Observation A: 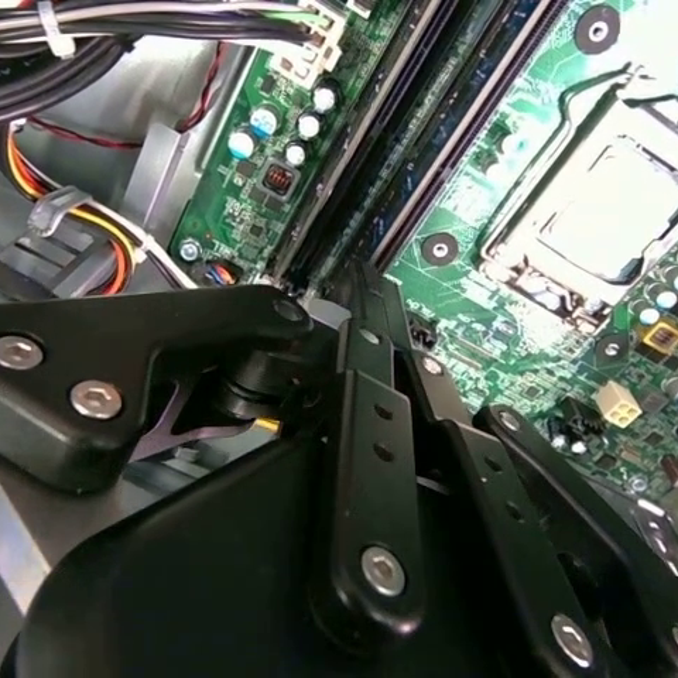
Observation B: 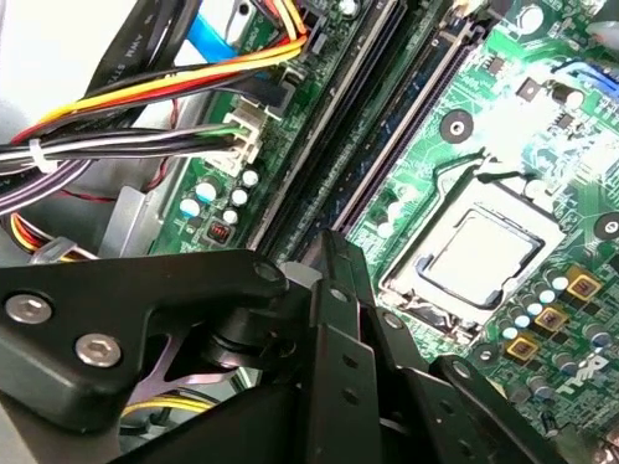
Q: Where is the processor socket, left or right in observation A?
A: right
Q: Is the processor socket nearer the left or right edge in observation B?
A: right
